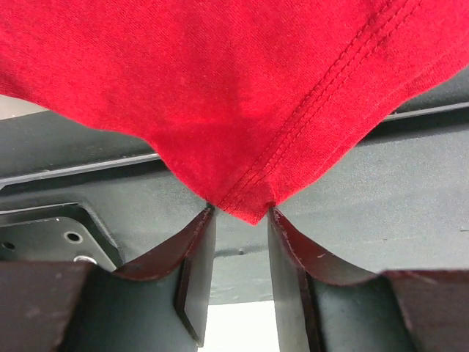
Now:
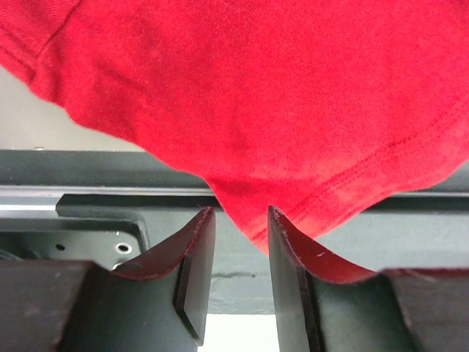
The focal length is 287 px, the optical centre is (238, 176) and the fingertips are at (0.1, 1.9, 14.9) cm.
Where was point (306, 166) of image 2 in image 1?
[258, 89]
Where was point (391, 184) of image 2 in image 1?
[390, 88]
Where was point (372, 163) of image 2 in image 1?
[351, 61]
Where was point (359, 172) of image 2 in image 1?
[336, 80]
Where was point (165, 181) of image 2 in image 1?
[104, 150]
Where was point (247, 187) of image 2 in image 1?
[194, 138]
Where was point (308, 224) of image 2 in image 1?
[285, 171]
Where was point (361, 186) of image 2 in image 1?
[347, 102]
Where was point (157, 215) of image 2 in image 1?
[101, 193]
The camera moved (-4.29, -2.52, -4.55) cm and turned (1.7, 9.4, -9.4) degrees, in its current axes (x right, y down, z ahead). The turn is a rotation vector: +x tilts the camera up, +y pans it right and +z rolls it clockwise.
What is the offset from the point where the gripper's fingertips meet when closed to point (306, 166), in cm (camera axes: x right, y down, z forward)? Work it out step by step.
Same point in image 1: (258, 89)
Lens distortion: small
With the camera's turn undone = (258, 89) rotated by (-1.7, -9.4, 9.4) degrees = (224, 99)
Disparity in x = 224 - 306 = -82 px
Pixels from centre = 224 - 238 = -14 px
Depth = (focal length * move right - pixels from centre * move ahead) / disparity = (287 * (-4.29) - (-14) * (-4.55)) / (-82) = (-1231.23 - 63.7) / (-82) = -1294.93 / (-82) = 15.8 cm
Right of the camera = (x - centre x) * depth / focal length = (306 - 238) * 15.8 / 287 = 3.7 cm
Down from the camera = (y - centre y) * depth / focal length = (166 - 176) * 15.8 / 287 = -0.6 cm
Offset = (right, down, depth) - fingertips = (3.7, -0.6, 15.8) - (0.1, 1.9, 14.9) = (3.6, -2.5, 0.9) cm
Is that point where the fingertips would close? no
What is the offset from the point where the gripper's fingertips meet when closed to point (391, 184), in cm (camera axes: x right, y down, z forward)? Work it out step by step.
Same point in image 1: (390, 88)
Lens distortion: small
With the camera's turn undone = (390, 88) rotated by (-1.7, -9.4, 9.4) degrees = (344, 123)
Disparity in y = 123 - 184 = -61 px
Pixels from centre = 123 - 176 = -53 px
Depth = (focal length * move down - pixels from centre * move ahead) / disparity = (287 * (-2.52) - (-53) * (-4.55)) / (-61) = (-723.24 - 241.15) / (-61) = -964.39 / (-61) = 15.8 cm
Right of the camera = (x - centre x) * depth / focal length = (391 - 238) * 15.8 / 287 = 8.4 cm
Down from the camera = (y - centre y) * depth / focal length = (184 - 176) * 15.8 / 287 = 0.4 cm
Offset = (right, down, depth) - fingertips = (8.4, 0.4, 15.8) - (0.1, 1.9, 14.9) = (8.3, -1.5, 0.9) cm
Is that point where the fingertips would close? no
